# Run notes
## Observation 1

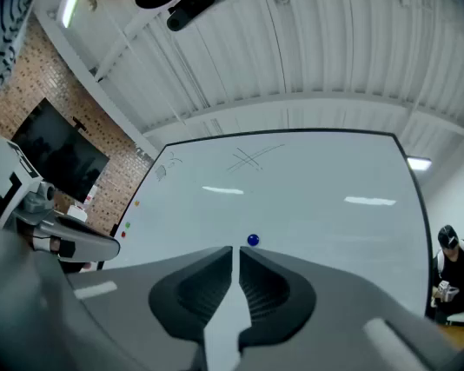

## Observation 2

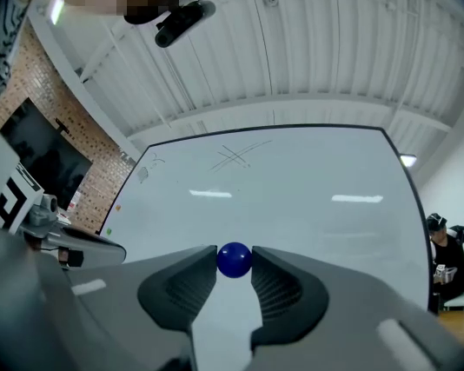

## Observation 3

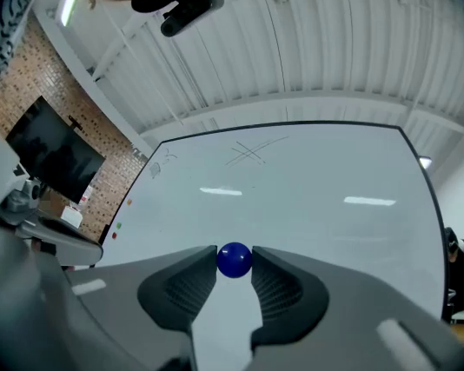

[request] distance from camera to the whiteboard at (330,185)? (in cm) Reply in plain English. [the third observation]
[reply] That's 27.1 centimetres.
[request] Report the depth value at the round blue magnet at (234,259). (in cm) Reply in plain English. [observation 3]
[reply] Looks like 10.1 centimetres.
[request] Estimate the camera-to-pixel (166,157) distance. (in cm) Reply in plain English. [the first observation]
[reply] 70.0 centimetres from the camera.
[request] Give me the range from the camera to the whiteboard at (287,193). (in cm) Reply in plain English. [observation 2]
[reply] 31.5 centimetres or so.
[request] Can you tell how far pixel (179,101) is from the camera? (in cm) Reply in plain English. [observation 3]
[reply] It's 164.7 centimetres away.
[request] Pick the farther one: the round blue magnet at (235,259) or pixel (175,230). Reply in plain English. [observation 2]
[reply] That's pixel (175,230).
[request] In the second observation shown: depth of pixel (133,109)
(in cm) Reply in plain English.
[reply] The depth is 168.2 centimetres.
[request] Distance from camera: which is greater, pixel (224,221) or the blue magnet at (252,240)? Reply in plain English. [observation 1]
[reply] Farther: pixel (224,221)
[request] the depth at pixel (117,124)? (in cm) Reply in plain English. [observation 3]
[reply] It's about 179.9 centimetres away.
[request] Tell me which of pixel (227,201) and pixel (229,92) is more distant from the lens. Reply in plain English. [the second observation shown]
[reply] The more distant is pixel (229,92).
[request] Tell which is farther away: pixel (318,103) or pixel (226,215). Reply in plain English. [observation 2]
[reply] Probably pixel (318,103).
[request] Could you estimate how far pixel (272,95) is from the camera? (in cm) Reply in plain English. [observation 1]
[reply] Around 134.2 centimetres.
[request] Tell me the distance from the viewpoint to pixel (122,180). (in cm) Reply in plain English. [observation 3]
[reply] 202.7 centimetres or so.
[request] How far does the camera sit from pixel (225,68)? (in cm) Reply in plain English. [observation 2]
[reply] Maybe 116.3 centimetres.
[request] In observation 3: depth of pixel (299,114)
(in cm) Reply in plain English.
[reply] Close to 144.0 centimetres.
